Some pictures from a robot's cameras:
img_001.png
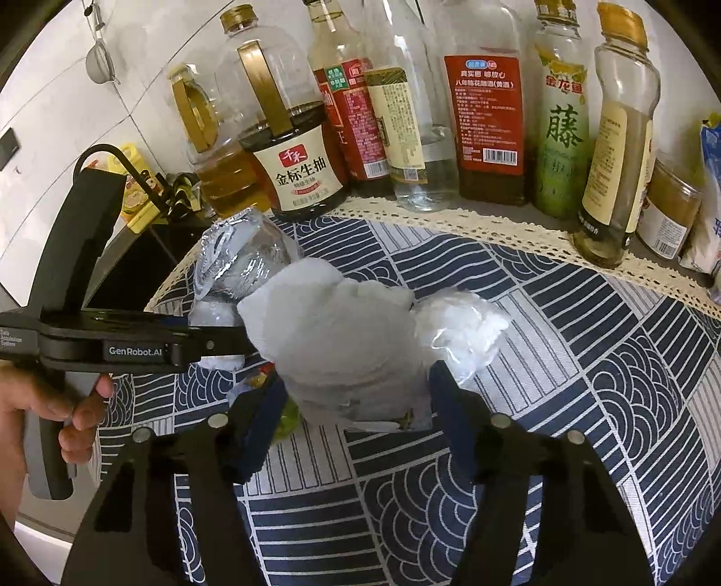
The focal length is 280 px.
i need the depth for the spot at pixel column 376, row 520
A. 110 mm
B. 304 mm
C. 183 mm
A.
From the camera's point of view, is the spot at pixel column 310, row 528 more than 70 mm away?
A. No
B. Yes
B.
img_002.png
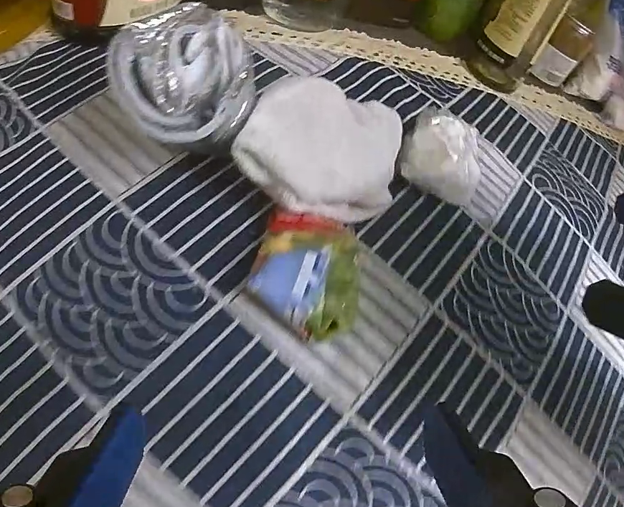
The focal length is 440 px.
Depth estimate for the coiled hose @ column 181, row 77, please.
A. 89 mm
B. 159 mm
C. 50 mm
B.
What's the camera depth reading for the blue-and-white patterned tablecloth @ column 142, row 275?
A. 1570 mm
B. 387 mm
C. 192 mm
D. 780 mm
C.
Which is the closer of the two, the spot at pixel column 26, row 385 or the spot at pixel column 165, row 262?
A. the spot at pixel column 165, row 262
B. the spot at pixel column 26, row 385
B.
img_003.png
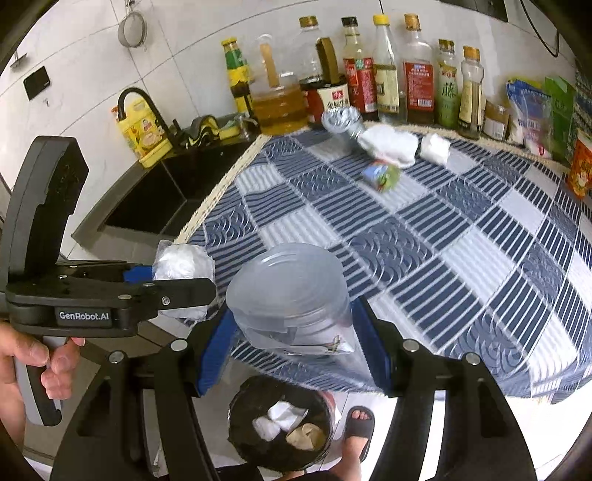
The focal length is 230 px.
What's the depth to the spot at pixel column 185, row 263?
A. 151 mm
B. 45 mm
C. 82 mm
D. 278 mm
A.
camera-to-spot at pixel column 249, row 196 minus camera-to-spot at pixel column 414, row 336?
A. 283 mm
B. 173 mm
B.
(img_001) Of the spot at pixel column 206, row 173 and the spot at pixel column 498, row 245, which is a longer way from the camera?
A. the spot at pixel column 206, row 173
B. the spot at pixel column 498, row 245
A.
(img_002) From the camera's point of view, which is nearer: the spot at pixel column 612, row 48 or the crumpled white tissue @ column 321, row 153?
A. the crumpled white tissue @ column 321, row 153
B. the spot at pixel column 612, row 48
A.
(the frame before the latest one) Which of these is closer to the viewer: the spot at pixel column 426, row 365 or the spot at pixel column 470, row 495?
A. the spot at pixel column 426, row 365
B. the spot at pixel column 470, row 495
B.
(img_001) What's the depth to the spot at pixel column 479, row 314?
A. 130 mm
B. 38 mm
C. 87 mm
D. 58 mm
A.
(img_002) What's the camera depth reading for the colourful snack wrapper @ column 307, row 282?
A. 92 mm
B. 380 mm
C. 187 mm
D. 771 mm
C.
